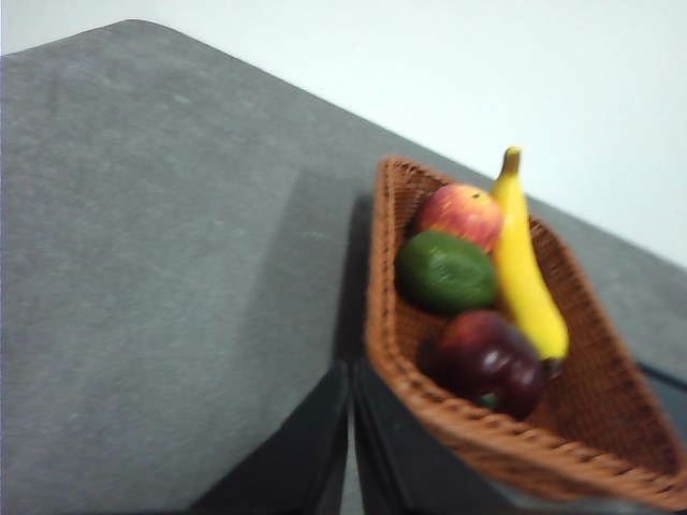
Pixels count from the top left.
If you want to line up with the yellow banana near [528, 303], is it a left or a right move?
Right.
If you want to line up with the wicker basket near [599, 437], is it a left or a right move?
Right.
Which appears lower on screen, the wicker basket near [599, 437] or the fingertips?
The wicker basket near [599, 437].
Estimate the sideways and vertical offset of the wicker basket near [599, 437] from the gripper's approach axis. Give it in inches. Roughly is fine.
Right by 6 in; down by 6 in.
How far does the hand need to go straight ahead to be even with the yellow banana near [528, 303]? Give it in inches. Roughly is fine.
9 in.
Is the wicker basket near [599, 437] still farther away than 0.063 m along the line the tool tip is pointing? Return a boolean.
True
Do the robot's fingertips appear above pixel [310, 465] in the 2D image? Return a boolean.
True.
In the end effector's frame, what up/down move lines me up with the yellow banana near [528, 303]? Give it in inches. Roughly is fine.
Down by 4 in.
